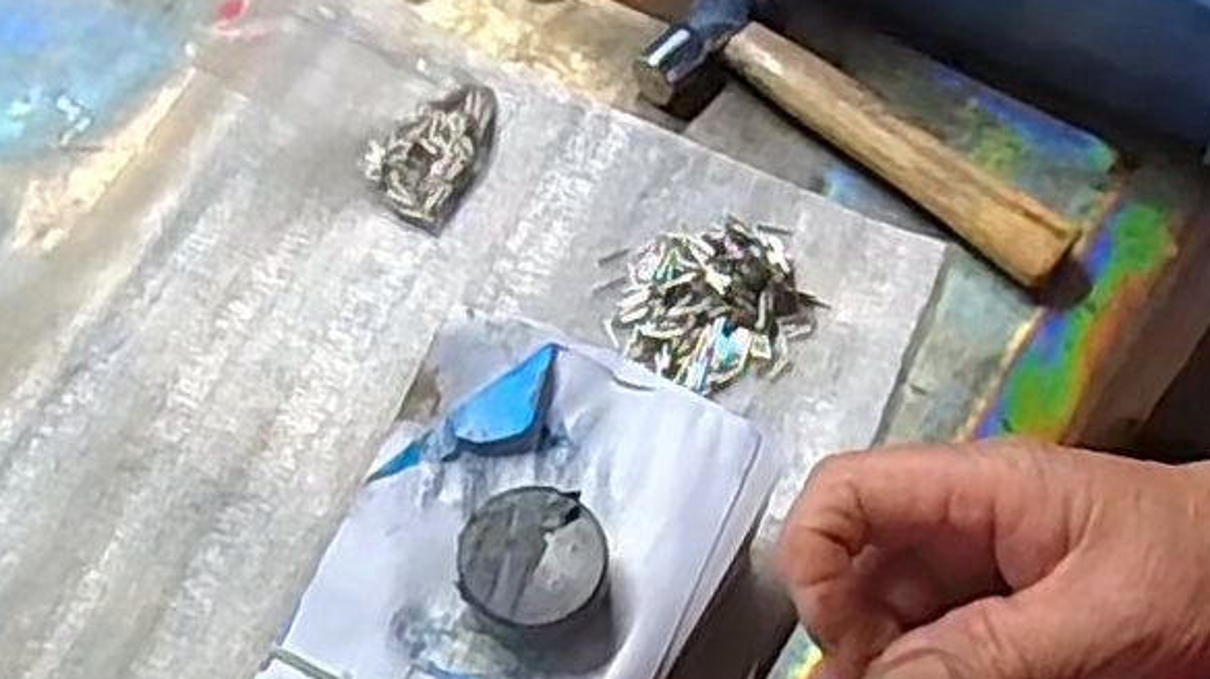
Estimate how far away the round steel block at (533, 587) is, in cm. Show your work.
Opposite edges: (537, 484), (538, 667)
True size: about 4.8 cm
Apparent size = sqrt((538 - 537)^2 + (667 - 484)^2) = 183 px
Focal length: about 1310 px
Depth = focal length * true size / apparent size = 1310 * 4.8 / 183 = 34.4 cm
